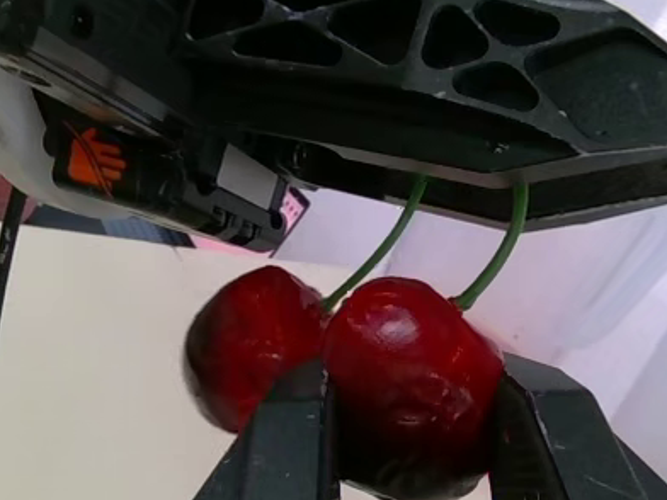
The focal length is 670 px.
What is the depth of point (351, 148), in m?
0.092
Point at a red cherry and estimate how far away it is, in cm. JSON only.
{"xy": [262, 325], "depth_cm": 10.1}
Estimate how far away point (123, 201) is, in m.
0.112
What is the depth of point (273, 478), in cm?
6.6
